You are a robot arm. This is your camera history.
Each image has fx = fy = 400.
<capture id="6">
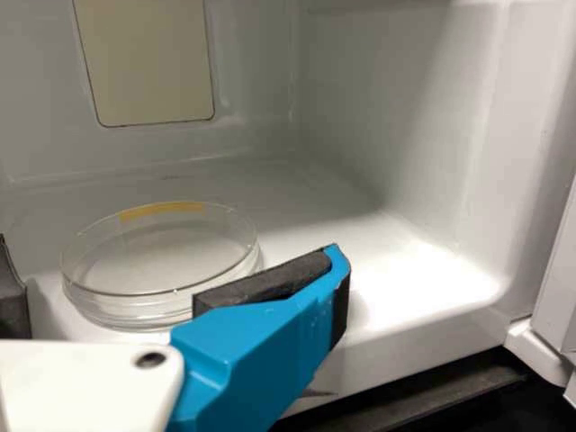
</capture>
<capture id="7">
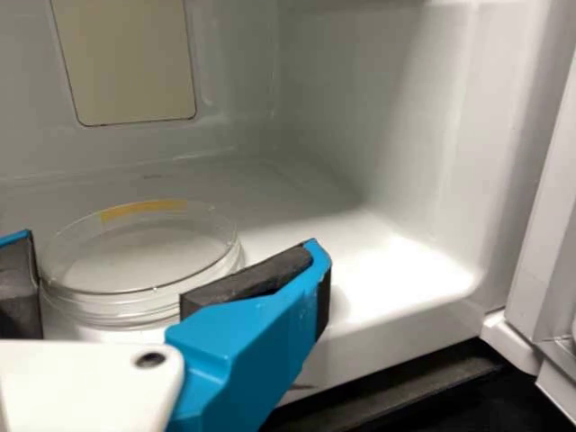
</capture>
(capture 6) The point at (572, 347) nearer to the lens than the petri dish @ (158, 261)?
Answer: Yes.
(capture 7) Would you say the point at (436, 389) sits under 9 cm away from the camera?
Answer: No.
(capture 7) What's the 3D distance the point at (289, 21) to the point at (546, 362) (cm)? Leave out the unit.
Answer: 33
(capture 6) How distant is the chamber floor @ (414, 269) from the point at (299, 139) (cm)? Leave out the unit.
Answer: 24
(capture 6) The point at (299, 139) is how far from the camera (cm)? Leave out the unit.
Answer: 43
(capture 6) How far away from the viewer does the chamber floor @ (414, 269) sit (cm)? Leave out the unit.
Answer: 23
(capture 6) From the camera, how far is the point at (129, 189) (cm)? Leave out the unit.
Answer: 36
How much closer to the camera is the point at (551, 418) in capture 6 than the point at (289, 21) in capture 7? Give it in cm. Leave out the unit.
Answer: 16
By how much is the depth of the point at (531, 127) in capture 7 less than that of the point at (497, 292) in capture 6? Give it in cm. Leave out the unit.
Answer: 3
